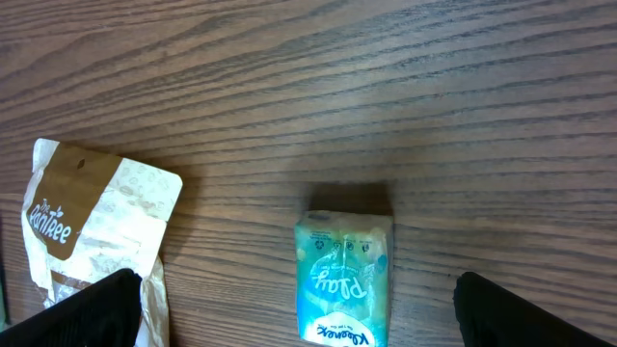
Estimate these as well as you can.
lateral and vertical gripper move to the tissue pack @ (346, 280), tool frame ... 0.02 metres to the right; 0.04 metres down
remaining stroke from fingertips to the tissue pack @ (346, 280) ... 0.04 metres
